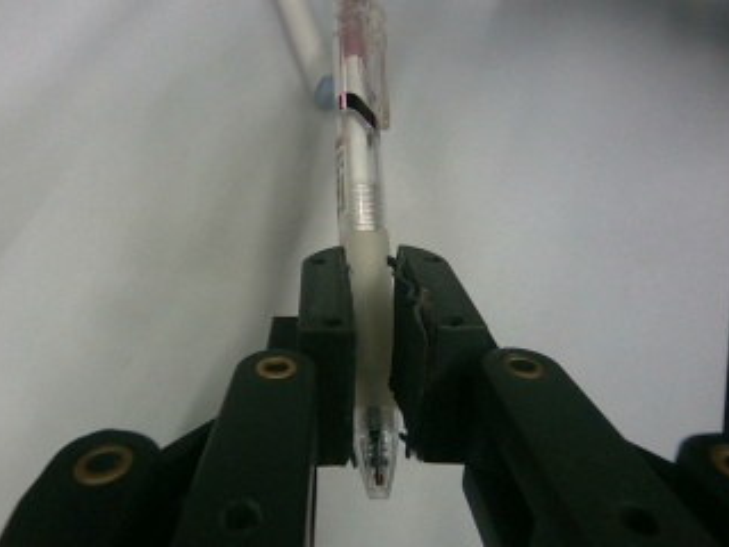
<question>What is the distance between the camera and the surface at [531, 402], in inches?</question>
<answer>2.6</answer>
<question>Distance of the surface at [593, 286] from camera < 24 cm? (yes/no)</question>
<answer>yes</answer>
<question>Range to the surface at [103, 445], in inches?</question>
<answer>2.3</answer>
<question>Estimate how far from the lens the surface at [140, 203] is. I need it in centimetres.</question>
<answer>18.2</answer>
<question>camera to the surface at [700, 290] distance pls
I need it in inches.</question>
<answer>7.6</answer>
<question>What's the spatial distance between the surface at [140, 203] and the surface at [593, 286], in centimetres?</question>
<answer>17.2</answer>
